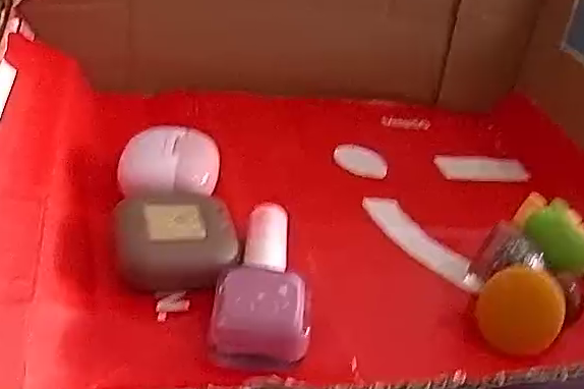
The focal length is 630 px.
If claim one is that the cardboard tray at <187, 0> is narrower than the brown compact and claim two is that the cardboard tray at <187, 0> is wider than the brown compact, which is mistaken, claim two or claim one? claim one
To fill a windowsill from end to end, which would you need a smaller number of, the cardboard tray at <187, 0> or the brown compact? the cardboard tray
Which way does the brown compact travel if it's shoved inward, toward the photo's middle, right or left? right
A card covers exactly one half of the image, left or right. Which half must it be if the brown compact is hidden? left
